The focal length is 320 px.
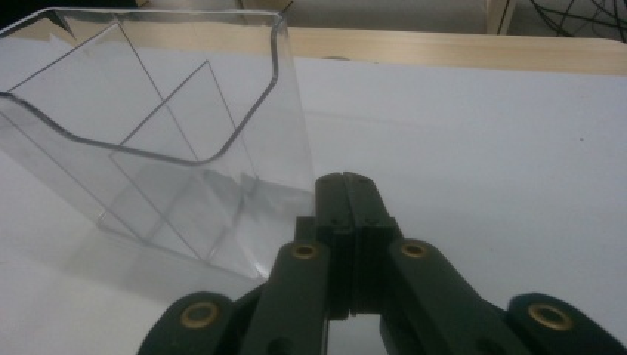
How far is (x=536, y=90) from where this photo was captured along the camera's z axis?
0.217 metres

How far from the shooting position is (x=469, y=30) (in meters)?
1.561

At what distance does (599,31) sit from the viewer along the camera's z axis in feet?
4.371

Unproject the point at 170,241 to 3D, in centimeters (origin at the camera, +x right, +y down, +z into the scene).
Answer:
(-7.1, 3.2, 16.1)

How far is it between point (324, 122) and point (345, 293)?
0.162 meters

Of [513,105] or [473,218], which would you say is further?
[513,105]

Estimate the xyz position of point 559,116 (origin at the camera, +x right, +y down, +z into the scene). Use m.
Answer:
(0.155, -0.039, 0.200)

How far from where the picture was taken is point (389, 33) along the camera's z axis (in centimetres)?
34.3

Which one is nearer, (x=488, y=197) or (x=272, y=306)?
(x=272, y=306)

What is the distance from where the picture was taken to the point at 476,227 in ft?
0.519

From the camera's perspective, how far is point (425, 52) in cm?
30.7

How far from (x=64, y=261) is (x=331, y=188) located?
0.570 feet

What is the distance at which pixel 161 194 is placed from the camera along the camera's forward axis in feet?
0.325

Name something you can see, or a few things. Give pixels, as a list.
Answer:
- organiser [150, 148]

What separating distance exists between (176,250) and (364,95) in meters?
0.165

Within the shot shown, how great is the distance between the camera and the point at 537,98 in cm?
21.2

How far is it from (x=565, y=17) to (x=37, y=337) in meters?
1.940

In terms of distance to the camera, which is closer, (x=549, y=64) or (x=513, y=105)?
(x=513, y=105)
